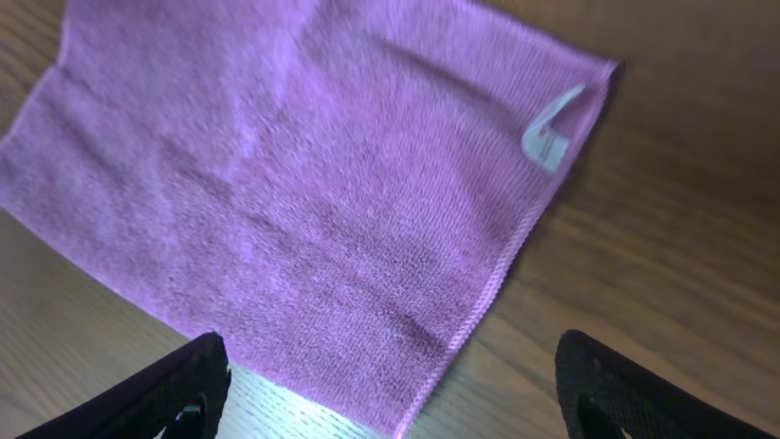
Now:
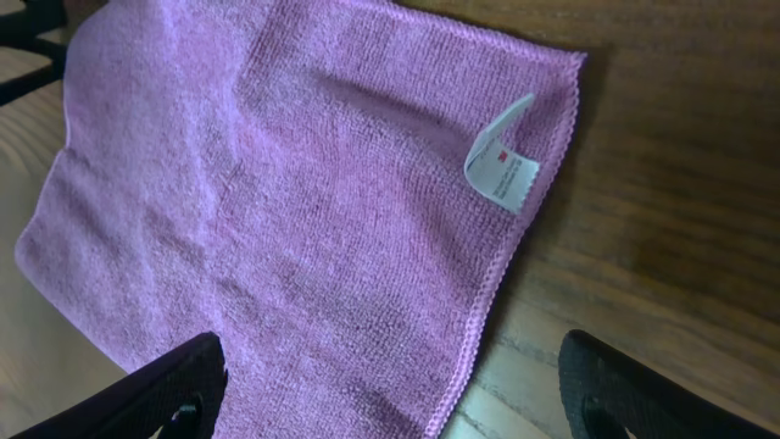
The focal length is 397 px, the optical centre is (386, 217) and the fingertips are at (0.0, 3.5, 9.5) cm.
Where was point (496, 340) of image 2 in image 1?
[514, 276]
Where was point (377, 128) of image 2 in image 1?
[442, 94]
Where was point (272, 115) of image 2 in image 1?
[335, 69]
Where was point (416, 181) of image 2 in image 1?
[474, 141]
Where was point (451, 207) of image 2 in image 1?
[503, 164]
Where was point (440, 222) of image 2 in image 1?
[489, 176]
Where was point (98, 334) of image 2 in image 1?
[94, 262]
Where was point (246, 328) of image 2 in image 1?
[279, 260]
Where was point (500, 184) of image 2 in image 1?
[542, 151]
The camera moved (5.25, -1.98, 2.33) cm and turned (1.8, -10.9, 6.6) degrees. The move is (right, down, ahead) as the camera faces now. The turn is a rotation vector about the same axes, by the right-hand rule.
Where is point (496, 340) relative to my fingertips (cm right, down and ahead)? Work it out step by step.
Same point in image 1: (514, 276)
Lens distortion: small
Without the rotation = (514, 276) rotated by (-1.8, 10.9, -6.6) degrees = (612, 273)
Disparity in x = 612 − 496 = 116 px
Pixels from centre = 612 − 386 = 226 px
Depth = (focal length × move right − pixels from centre × move ahead) ÷ disparity = (397 × 5.25 − 226 × 2.33) ÷ 116 = (2084.25 − 526.58) ÷ 116 = 1557.67 ÷ 116 = 13.4 cm
Right of the camera = (x − centre x) × depth ÷ focal length = (496 − 386) × 13.4 ÷ 397 = 3.7 cm
Down from the camera = (y − centre y) × depth ÷ focal length = (340 − 217) × 13.4 ÷ 397 = 4.2 cm
Offset = (right, down, depth) − fingertips = (3.7, 4.2, 13.4) − (0.0, 3.5, 9.5) = (3.7, 0.7, 3.9) cm
Between the fingers? no
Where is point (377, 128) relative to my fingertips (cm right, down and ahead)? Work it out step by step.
Same point in image 1: (442, 94)
Lens distortion: small
Without the rotation = (442, 94) rotated by (-1.8, 10.9, -6.6) degrees = (506, 92)
Disparity in x = 506 − 377 = 129 px
Pixels from centre = 506 − 386 = 120 px
Depth = (focal length × move right − pixels from centre × move ahead) ÷ disparity = (397 × 5.25 − 120 × 2.33) ÷ 129 = (2084.25 − 279.6) ÷ 129 = 1804.65 ÷ 129 = 14.0 cm
Right of the camera = (x − centre x) × depth ÷ focal length = (377 − 386) × 14.0 ÷ 397 = -0.3 cm
Down from the camera = (y − centre y) × depth ÷ focal length = (128 − 217) × 14.0 ÷ 397 = -3.1 cm
Offset = (right, down, depth) − fingertips = (-0.3, -3.1, 14.0) − (0.0, 3.5, 9.5) = (-0.3, -6.6, 4.5) cm
Between the fingers? no
